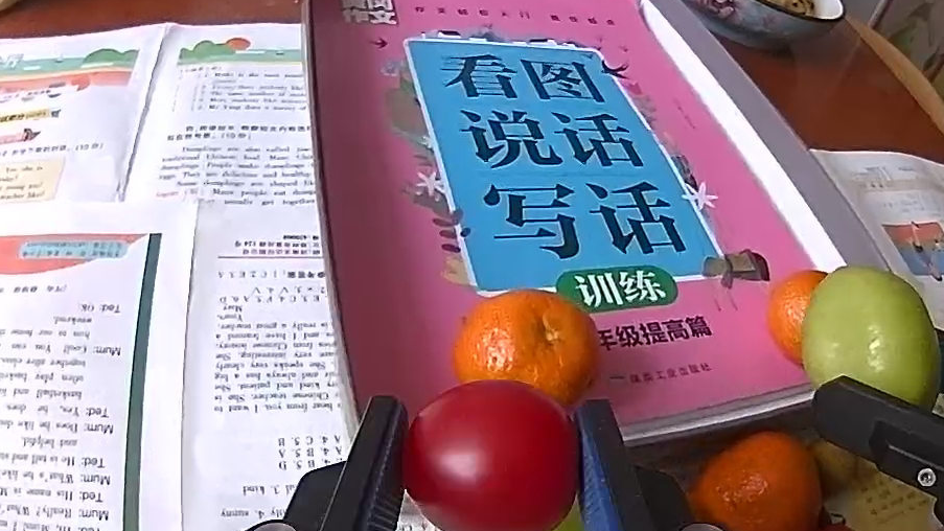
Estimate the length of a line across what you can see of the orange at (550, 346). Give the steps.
Actual span ≈ 4.0 cm
Edges: (461, 327), (599, 357)
Span in pixels = √((599 − 461)² + (357 − 327)²) = 141 px
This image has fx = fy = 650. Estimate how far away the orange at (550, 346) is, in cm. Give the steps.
Distance from the camera = focal length × actual span ÷ span in pixels = 650 × 4.0 ÷ 141 = 18.4 cm
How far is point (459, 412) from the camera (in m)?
0.110
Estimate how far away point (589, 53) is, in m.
0.359
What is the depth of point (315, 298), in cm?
22.1
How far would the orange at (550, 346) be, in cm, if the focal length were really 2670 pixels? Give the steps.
Distance from the camera = focal length × actual span ÷ span in pixels = 2670 × 4.0 ÷ 141 = 75.7 cm
